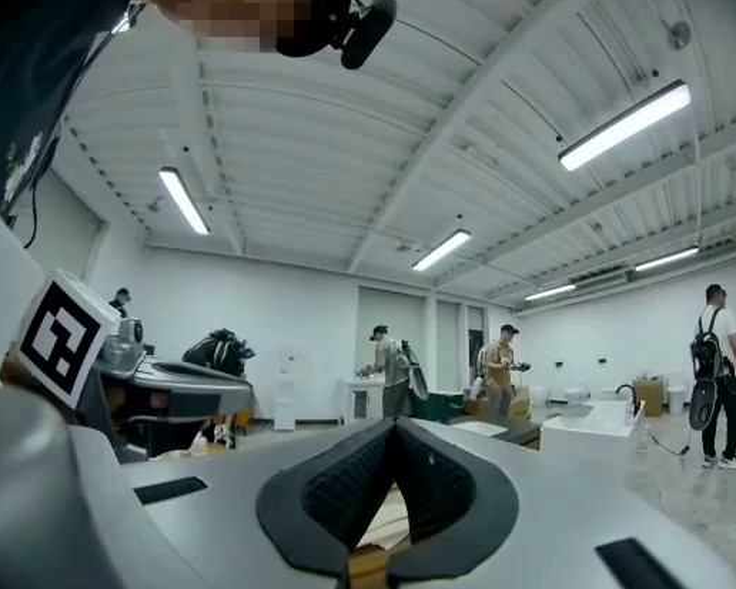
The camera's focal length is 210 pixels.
From where the picture was taken, the point at (x=258, y=236) is about 3.20 m away.
From where the picture was taken, the point at (x=200, y=350) is about 1.42 m away.
From where the picture was taken, the point at (x=541, y=156) is about 1.38 m away.
From where the picture was taken, the point at (x=507, y=200) is about 1.99 m away.
From where the picture was taken, the point at (x=588, y=321) is about 3.17 m away.
From where the picture was taken, the point at (x=260, y=238) is about 3.28 m away.
The depth of the point at (x=555, y=331) is 3.88 m.
